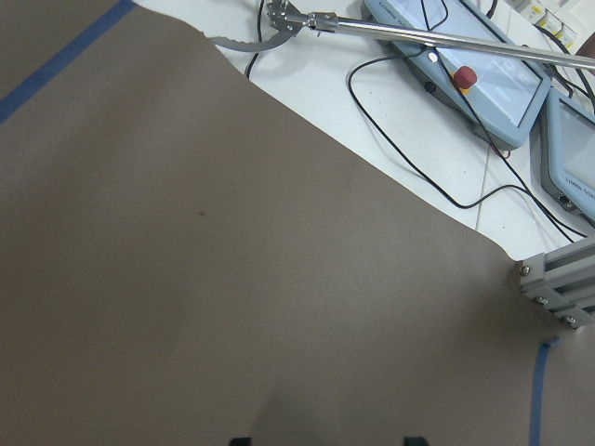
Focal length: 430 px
**Question:** please estimate depth for the surface at [468, 138]
I need it in millimetres. No need to be exact. Answer in JSON.
**Answer:** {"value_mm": 600}

**Question:** How far is the surface at [536, 84] from me, looking through this camera? I need it in millimetres. No need to be exact. Answer in JSON.
**Answer:** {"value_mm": 688}

**Question:** Give me the range from the camera to the surface at [152, 178]. I need it in millimetres. No need to be exact. Answer in JSON.
**Answer:** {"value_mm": 258}

**Question:** Which is further off, the surface at [553, 115] or the surface at [271, 202]? Answer in JSON.
**Answer:** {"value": "surface at [553, 115]"}

**Question:** Please determine how far apart the surface at [536, 84] and the surface at [152, 178] are. I need it in millimetres. No need to be exact. Answer in JSON.
**Answer:** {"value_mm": 665}

**Question:** What is the Euclidean distance between the surface at [271, 202] and the surface at [468, 138]? I need it in millimetres. No need to be exact. Answer in JSON.
**Answer:** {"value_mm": 415}

**Question:** What's the depth to the surface at [551, 184]? I need it in millimetres. No need to be exact. Answer in JSON.
**Answer:** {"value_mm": 615}

